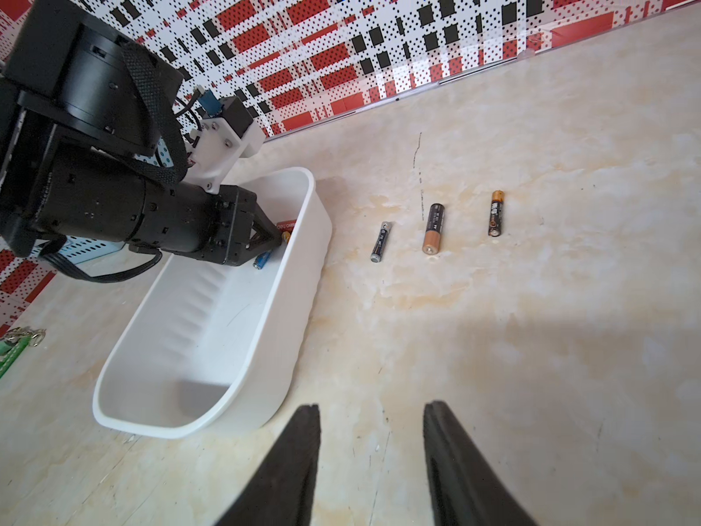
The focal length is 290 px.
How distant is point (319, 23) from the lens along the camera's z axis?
1.538ft

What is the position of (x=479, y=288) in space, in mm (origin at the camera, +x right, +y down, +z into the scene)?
(103, 19, 229)

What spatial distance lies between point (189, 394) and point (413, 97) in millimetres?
461

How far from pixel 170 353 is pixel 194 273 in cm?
8.1

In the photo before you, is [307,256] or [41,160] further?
[307,256]

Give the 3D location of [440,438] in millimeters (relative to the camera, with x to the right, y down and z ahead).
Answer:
(24, 43, 76)

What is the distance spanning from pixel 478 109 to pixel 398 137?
0.104 m

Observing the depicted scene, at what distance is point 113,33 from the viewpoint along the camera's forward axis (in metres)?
0.179

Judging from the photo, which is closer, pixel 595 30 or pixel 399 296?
pixel 399 296

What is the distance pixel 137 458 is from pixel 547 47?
0.674 m

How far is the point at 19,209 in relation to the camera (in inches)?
6.89

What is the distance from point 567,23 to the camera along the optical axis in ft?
1.265

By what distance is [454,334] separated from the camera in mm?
217

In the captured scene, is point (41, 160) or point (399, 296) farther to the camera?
point (399, 296)

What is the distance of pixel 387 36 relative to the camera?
1.515 ft

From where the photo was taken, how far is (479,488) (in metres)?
0.060

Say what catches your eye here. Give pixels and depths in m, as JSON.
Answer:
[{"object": "marbled worktop", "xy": [581, 318], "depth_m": 0.187}]

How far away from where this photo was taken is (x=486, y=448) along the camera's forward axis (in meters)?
0.171
